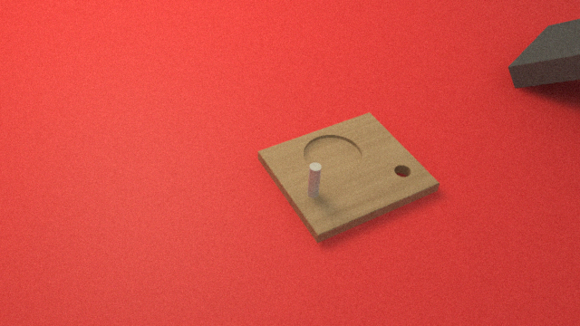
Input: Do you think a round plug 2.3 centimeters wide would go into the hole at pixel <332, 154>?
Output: Yep.
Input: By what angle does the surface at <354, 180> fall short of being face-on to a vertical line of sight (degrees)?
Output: 0°.
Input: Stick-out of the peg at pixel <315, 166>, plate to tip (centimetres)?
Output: 2.8 centimeters.
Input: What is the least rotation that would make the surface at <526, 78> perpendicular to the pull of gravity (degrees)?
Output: 90°.
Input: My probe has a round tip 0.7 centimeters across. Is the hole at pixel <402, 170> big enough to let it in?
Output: Yep.
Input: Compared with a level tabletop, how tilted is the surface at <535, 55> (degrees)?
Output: 36°.
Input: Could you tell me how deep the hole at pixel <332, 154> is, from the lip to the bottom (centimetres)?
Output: 0.3 centimeters.
